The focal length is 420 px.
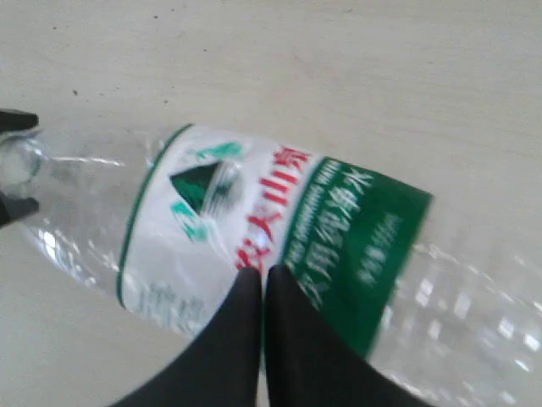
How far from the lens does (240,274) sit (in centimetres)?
11.1

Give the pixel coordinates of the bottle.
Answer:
(253, 213)

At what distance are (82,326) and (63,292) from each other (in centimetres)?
2.1

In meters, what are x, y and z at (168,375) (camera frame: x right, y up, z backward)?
(-0.016, -0.030, -0.067)

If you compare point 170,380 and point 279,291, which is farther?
point 279,291

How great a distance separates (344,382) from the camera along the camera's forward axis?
0.066 metres

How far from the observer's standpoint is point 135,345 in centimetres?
20.4

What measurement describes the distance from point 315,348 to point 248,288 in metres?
0.028

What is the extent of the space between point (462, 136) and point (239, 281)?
0.380 feet

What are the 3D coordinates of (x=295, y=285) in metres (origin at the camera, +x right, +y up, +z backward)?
(0.007, -0.025, -0.103)

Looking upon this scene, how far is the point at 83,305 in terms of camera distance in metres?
0.215

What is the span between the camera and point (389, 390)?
0.064 m

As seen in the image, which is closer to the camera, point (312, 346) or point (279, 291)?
point (312, 346)

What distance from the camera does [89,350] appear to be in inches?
8.32

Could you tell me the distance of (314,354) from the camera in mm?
74

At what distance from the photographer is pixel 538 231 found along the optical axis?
0.518ft
